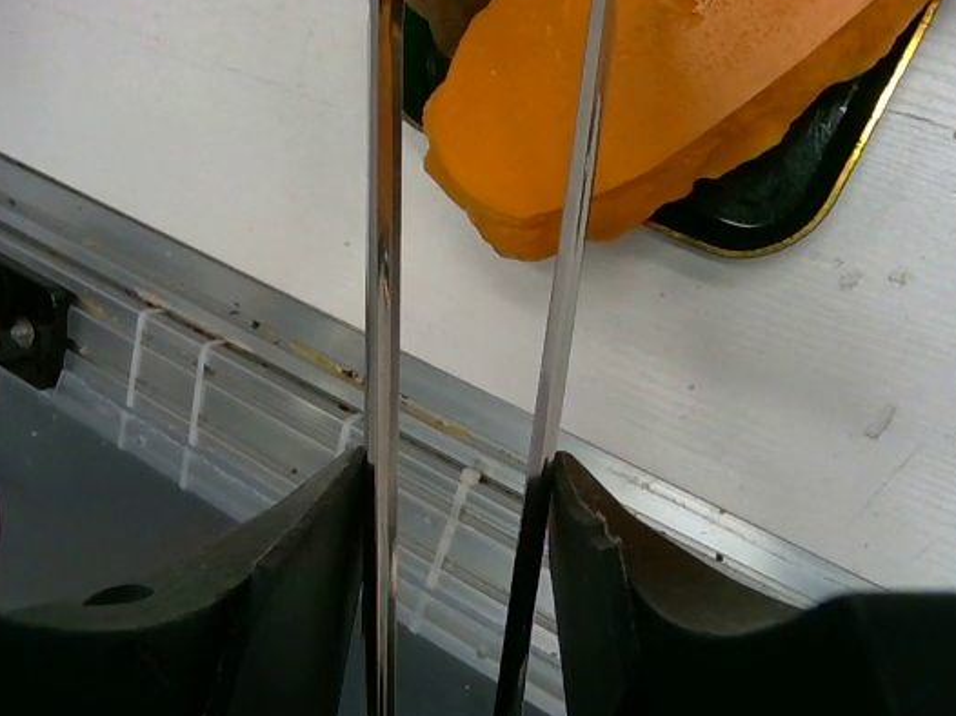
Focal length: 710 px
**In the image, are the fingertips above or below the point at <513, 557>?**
above

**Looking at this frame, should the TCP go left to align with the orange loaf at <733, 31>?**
no

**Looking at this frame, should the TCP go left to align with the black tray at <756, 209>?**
no

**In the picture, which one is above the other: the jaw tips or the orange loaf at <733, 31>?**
the orange loaf at <733, 31>

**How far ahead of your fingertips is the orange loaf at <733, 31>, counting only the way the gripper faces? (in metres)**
0.119

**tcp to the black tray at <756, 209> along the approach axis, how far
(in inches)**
5.1

